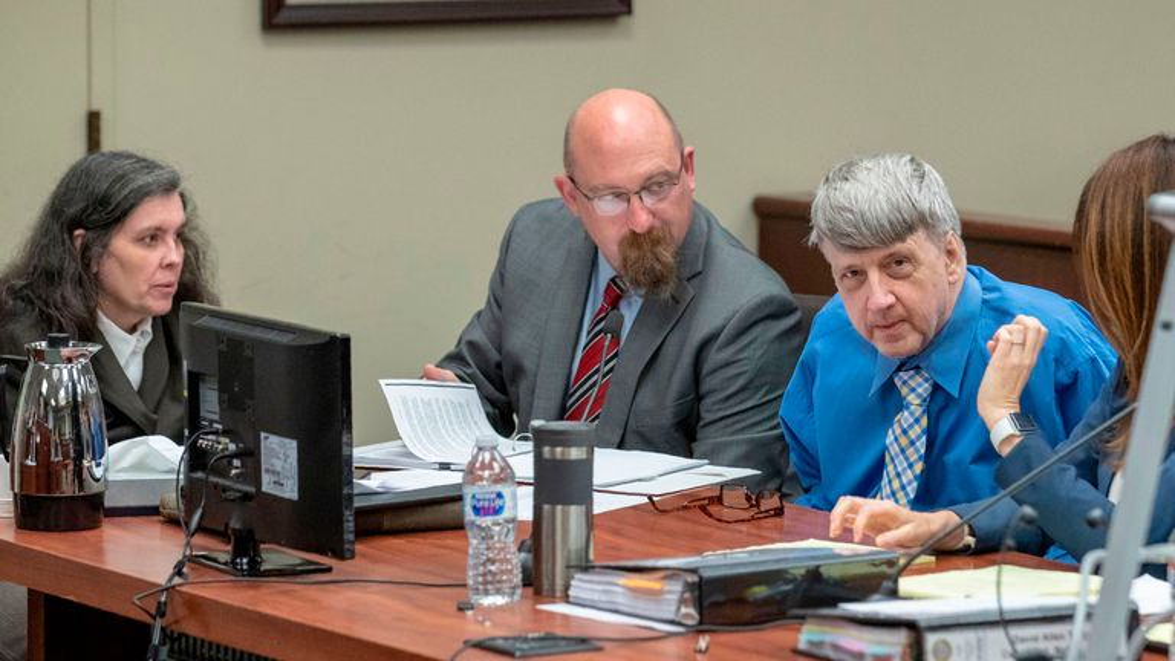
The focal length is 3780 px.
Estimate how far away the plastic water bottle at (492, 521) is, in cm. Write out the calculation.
Edge pixels: (487, 435), (495, 606)
Actual span ≈ 22.1 cm
Span in pixels = √((495 − 487)² + (606 − 435)²) = 171 px
Distance from the camera = focal length × actual span / span in pixels = 3780 × 22.1 / 171 = 488.5 cm
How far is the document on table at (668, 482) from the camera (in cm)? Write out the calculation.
Edge pixels: (595, 489), (761, 474)
Actual span ≈ 28.7 cm
Span in pixels = √((761 − 595)² + (489 − 474)²) = 167 px
Distance from the camera = focal length × actual span / span in pixels = 3780 × 28.7 / 167 = 649.6 cm
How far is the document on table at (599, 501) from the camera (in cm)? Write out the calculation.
Edge pixels: (517, 503), (646, 503)
Actual span ≈ 21.1 cm
Span in pixels = 646 − 517 = 129 px
Distance from the camera = focal length × actual span / span in pixels = 3780 × 21.1 / 129 = 618.3 cm
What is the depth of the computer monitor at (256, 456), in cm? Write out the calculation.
Edge pixels: (259, 316), (264, 576)
Actual span ≈ 36.8 cm
Span in pixels = √((264 − 259)² + (576 − 316)²) = 260 px
Distance from the camera = focal length × actual span / span in pixels = 3780 × 36.8 / 260 = 535.0 cm
